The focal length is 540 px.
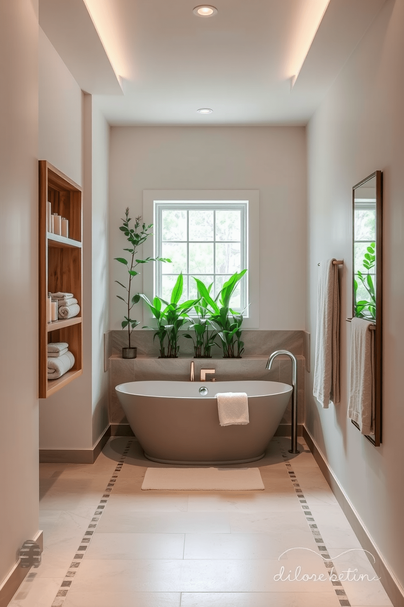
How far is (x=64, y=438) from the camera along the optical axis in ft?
13.0

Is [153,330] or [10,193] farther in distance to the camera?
[153,330]

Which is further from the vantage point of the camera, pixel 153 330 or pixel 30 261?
pixel 153 330

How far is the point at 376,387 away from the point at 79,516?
1796 millimetres

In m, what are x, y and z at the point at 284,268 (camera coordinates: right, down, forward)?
(0.73, -0.31, 4.75)

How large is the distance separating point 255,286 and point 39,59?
257 centimetres

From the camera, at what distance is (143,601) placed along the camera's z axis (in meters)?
2.22

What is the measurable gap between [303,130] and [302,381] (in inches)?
86.1

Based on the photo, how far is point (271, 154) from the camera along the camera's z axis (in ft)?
15.4

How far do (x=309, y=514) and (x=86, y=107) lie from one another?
3106 mm

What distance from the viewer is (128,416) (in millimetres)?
3963

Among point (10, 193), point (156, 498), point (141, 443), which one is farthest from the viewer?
point (141, 443)

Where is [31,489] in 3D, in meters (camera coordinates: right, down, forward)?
(-0.77, 0.85, 2.44)

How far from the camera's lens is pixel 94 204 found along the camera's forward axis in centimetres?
404

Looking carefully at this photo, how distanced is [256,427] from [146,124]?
106 inches

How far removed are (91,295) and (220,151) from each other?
69.7 inches

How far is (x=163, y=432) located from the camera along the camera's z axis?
3.84m

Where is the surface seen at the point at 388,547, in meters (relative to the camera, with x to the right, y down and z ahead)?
(0.81, 1.06, 2.33)

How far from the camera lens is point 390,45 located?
94.0 inches

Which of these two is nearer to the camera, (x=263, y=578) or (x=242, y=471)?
(x=263, y=578)

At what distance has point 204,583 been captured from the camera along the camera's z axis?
2.36 m

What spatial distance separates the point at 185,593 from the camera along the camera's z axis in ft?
7.47

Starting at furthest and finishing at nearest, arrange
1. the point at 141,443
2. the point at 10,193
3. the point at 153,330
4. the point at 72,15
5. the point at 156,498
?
the point at 153,330, the point at 141,443, the point at 156,498, the point at 72,15, the point at 10,193
